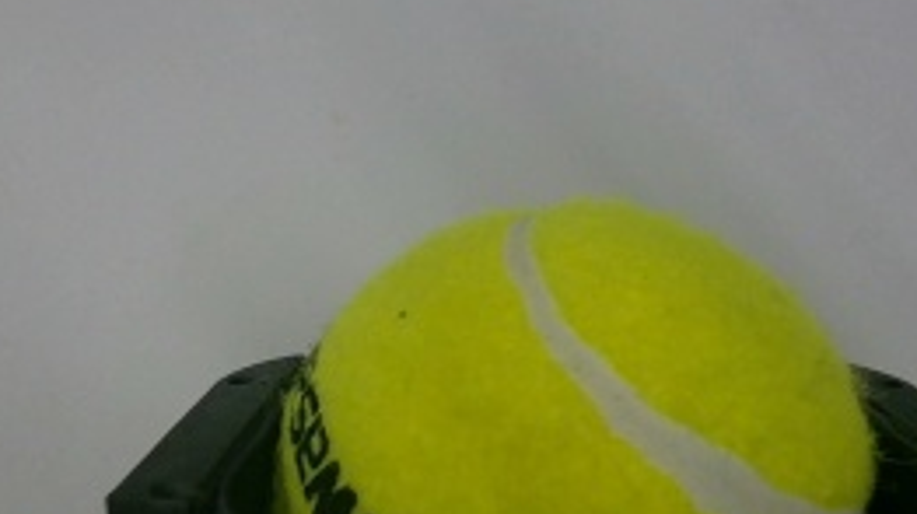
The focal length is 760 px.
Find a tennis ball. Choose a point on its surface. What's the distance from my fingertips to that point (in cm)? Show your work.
Where the fingertips would meet: pixel (552, 407), depth ≈ 11.2 cm
Tennis ball: pixel (579, 459), depth ≈ 6.3 cm
Ahead = object depth − fingertip depth = 6.3 − 11.2 = -4.9 cm
Right of the fingertips ≈ -0.2 cm
Down from the fingertips ≈ 0.1 cm
Total distance = √(ahead² + right² + down²) = √((-4.9)² + (-0.2)² + 0.1²) = 4.9 cm
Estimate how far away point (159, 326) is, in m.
0.149
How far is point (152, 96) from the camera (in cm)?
15.9
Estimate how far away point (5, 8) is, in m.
0.162
